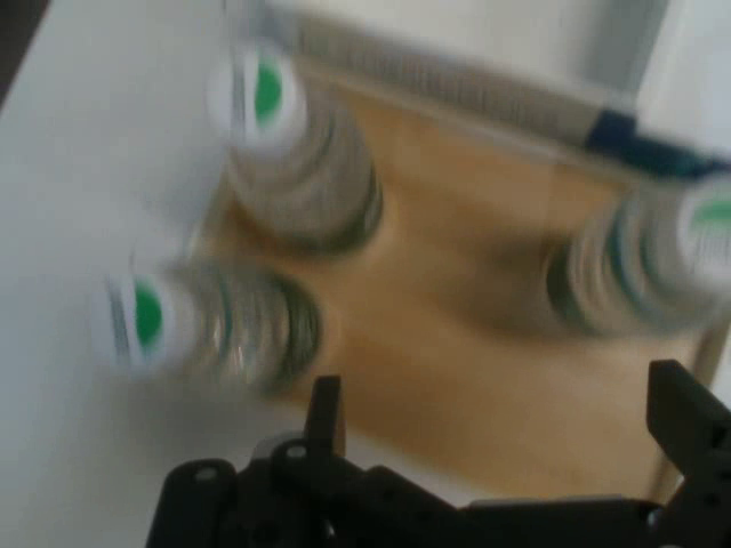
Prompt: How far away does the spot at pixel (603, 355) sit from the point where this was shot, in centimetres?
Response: Estimated at 39.8 centimetres.

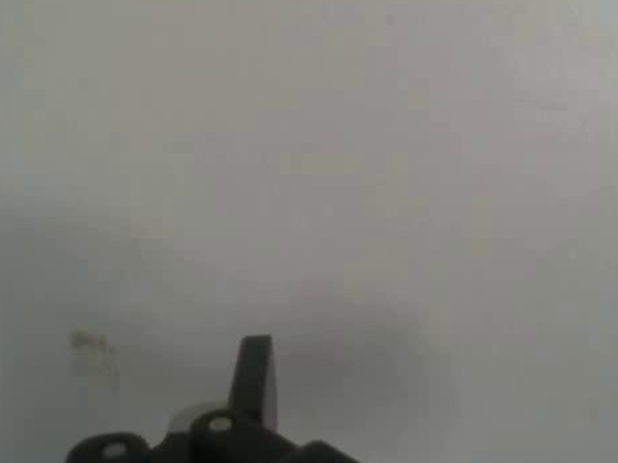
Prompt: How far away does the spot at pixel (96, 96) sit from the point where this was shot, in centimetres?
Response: Estimated at 31.1 centimetres.

